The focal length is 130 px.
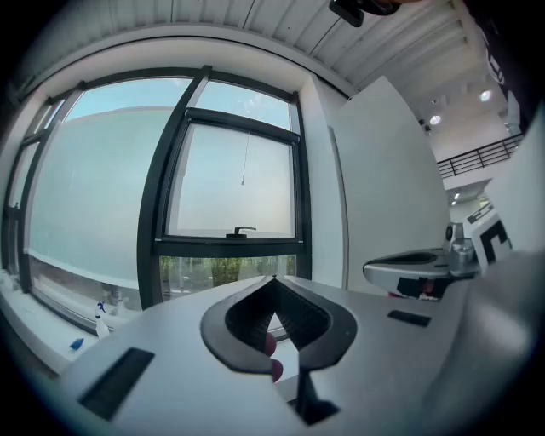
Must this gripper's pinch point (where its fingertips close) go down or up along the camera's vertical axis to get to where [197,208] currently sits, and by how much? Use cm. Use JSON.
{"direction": "up", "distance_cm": 9.7}

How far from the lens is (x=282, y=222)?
85.3cm

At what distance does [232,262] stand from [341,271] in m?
0.60

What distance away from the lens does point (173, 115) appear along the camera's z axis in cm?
56.2

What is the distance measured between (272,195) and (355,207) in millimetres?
513

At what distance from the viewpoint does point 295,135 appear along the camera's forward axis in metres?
0.94

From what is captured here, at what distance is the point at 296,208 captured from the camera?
0.86 metres

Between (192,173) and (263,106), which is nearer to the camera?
(192,173)

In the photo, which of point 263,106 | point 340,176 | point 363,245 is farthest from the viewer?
point 263,106

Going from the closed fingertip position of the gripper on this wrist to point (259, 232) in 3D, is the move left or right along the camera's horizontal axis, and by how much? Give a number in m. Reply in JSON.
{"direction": "left", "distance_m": 0.093}

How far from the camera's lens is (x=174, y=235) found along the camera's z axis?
575 millimetres

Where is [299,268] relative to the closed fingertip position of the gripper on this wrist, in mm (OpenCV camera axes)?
(174, 315, 741)

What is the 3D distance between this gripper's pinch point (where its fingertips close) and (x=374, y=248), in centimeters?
50.2

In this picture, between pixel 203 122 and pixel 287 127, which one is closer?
pixel 203 122

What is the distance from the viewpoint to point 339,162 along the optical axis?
0.65 m

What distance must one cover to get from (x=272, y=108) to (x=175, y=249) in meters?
1.41

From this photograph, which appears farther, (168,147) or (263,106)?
(263,106)

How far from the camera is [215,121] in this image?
711mm

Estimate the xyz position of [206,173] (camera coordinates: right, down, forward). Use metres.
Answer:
(-0.403, -0.258, 0.705)

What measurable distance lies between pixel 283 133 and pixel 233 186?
58.4 centimetres

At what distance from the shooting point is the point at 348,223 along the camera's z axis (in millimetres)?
552

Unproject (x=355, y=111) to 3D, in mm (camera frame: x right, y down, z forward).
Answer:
(432, -548, 496)

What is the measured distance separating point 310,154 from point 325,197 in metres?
0.39

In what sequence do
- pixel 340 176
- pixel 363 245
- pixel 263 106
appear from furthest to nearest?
pixel 263 106
pixel 340 176
pixel 363 245

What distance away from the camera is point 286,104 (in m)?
1.14

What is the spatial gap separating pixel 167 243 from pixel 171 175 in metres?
0.36

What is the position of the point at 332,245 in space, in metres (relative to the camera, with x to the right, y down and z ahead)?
(0.319, 0.160, 0.647)
